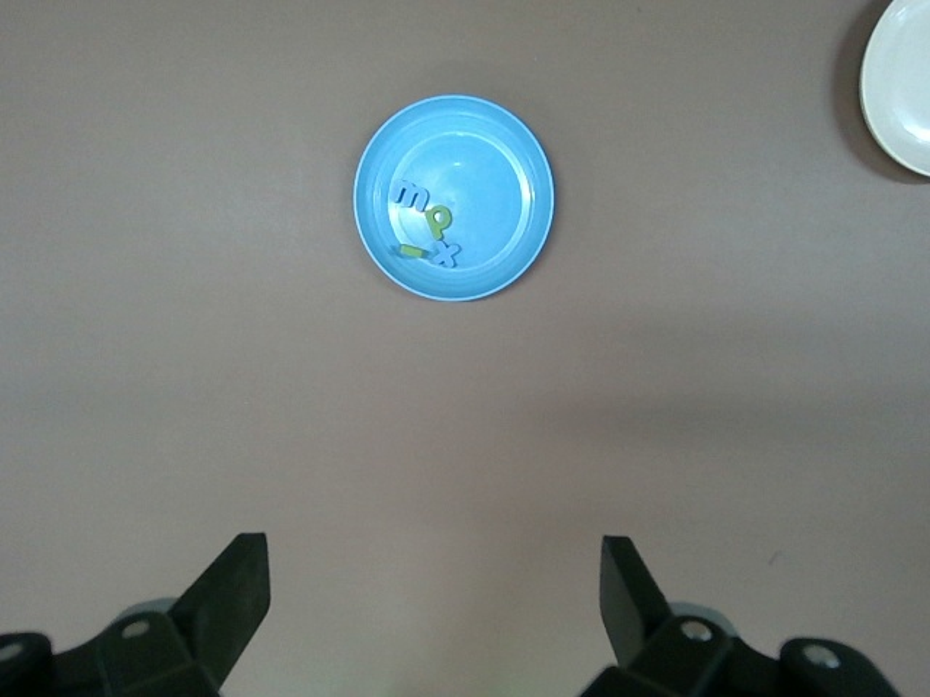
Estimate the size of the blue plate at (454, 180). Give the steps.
True size ~ 19.8 cm
Edge pixels: (454, 96), (454, 299)
Size in pixels = 299 - 96 = 203 px
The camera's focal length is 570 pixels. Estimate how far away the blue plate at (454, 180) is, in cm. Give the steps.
Depth = focal length * true size / size in pixels = 570 * 19.8 / 203 = 55.6 cm
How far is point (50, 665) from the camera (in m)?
0.10
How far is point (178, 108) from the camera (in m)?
0.57
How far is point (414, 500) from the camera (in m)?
0.63
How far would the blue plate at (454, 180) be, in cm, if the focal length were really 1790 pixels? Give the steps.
Depth = focal length * true size / size in pixels = 1790 * 19.8 / 203 = 174.6 cm
